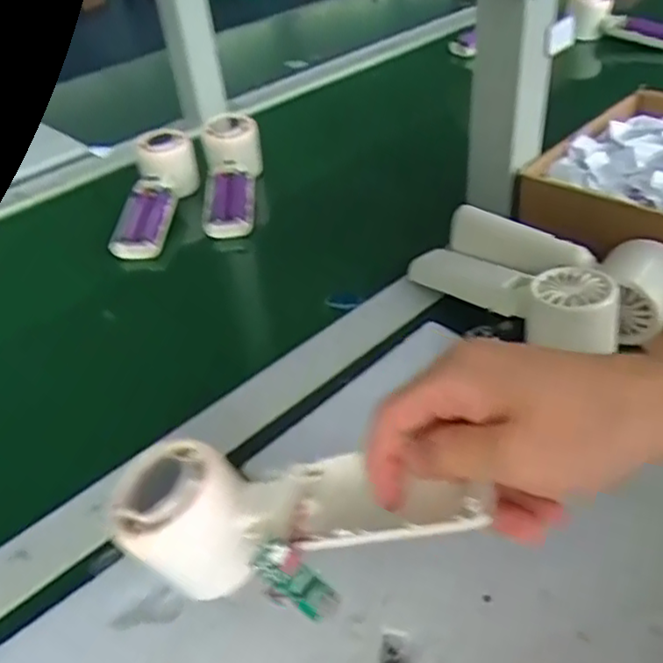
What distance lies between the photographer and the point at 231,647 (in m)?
0.314

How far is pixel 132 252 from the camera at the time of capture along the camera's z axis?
599 mm

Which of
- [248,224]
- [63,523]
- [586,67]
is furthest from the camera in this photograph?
[586,67]

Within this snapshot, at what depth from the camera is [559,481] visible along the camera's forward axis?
0.793ft

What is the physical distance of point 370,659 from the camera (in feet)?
0.999

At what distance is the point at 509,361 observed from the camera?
255 millimetres

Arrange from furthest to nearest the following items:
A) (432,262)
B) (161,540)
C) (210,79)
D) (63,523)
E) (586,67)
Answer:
(586,67) > (210,79) > (432,262) > (63,523) > (161,540)

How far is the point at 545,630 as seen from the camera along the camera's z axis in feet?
1.003

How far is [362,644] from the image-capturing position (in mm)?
309

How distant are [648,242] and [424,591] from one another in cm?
27.9

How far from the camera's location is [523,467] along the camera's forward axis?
0.800 ft

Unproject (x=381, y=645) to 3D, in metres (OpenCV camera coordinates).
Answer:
(0.023, 0.146, 0.310)

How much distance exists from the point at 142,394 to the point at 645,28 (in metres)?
0.844

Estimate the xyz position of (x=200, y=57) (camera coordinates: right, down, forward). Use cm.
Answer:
(-15.2, -31.8, 77.3)

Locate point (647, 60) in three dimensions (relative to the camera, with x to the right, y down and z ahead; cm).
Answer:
(46.2, -39.5, 97.4)

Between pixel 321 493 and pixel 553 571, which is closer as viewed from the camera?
pixel 321 493

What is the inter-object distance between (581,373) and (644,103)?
0.438 metres

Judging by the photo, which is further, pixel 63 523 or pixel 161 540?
pixel 63 523

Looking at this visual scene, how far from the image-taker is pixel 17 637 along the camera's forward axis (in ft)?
1.055

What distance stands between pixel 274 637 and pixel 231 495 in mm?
77

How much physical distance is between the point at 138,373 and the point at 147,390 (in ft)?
0.064

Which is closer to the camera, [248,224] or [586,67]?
[248,224]

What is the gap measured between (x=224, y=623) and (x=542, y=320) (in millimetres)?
261
